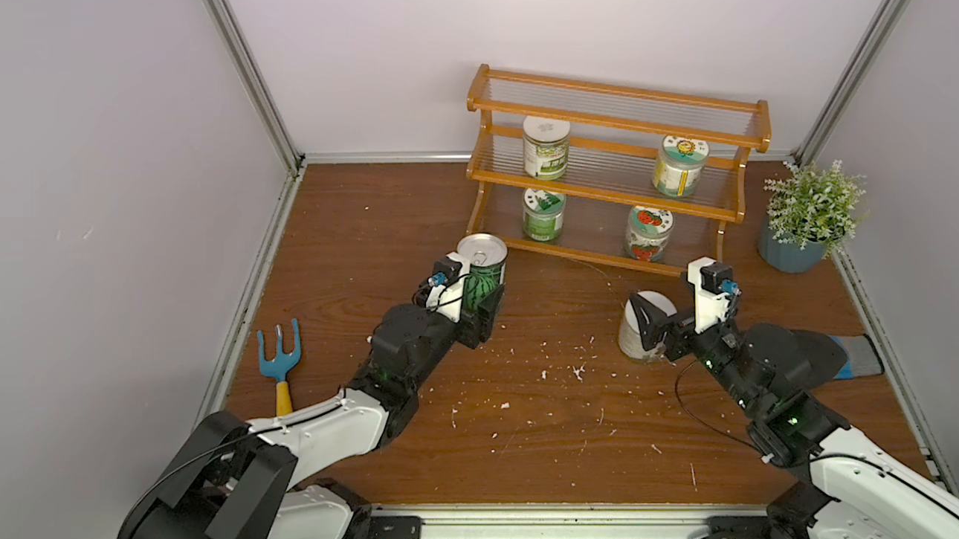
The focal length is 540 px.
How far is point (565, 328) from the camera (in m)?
0.96
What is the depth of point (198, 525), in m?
0.43
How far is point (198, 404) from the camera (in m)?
0.94
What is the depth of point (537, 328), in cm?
96.4
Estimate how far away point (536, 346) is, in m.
0.95
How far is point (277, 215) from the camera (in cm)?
120.6
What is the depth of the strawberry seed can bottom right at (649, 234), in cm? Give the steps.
True span ≈ 10.6 cm
Edges: (646, 262), (652, 206)
Span in pixels = √((652 - 646)² + (262 - 206)²) = 56 px
Distance from the camera = focal length × true span / span in pixels = 540 × 10.6 / 56 = 102.2 cm
